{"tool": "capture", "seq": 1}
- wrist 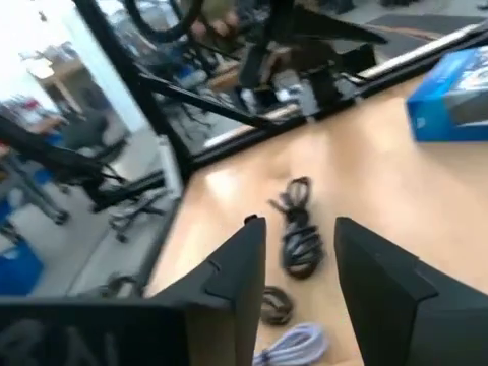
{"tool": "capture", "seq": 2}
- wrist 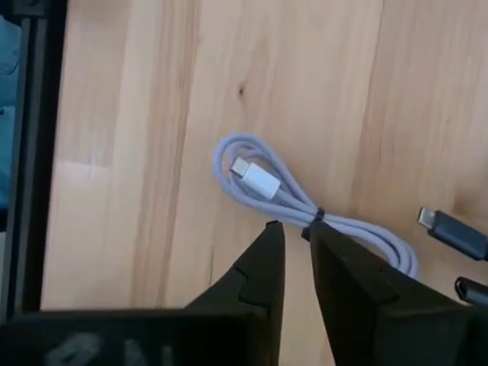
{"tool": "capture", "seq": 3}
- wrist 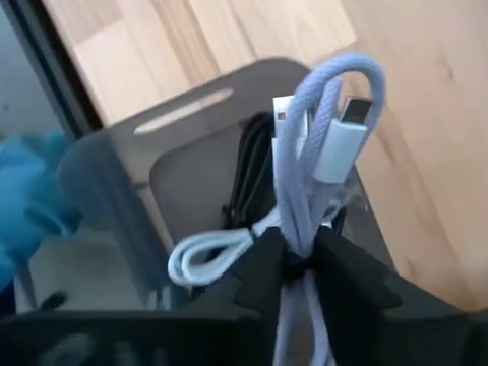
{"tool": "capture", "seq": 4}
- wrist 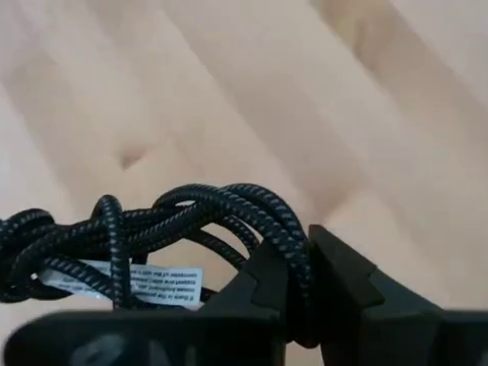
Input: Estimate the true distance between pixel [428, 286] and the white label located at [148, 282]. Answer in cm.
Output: 16.3cm
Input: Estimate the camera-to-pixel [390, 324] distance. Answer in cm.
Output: 4.7cm
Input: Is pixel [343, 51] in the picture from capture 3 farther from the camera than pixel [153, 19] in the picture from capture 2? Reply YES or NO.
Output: YES
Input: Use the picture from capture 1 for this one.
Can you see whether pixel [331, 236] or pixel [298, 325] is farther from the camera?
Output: pixel [331, 236]
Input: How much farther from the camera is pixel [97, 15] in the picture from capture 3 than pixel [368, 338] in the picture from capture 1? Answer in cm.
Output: 15.2cm
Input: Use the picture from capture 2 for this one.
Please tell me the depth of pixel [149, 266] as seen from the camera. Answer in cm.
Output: 17.7cm
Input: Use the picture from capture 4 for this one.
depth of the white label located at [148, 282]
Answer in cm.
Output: 10.4cm
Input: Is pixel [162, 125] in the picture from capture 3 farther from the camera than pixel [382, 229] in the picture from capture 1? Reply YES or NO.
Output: NO
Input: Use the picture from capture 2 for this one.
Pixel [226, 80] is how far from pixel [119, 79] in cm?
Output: 6.3cm
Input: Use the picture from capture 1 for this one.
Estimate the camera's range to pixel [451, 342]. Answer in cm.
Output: 4.7cm
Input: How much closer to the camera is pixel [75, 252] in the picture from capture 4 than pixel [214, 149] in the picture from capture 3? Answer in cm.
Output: 11.0cm
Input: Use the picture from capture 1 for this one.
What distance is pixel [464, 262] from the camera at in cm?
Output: 25.6cm
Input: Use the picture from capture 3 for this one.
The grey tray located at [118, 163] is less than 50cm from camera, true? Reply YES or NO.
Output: YES
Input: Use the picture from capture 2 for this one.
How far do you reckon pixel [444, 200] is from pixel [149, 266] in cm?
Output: 14.6cm
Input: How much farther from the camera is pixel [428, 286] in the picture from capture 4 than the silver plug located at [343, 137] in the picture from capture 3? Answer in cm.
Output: 10.3cm
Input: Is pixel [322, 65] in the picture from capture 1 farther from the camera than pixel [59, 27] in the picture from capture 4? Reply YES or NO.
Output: YES
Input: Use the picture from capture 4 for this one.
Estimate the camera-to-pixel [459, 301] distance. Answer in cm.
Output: 18.0cm
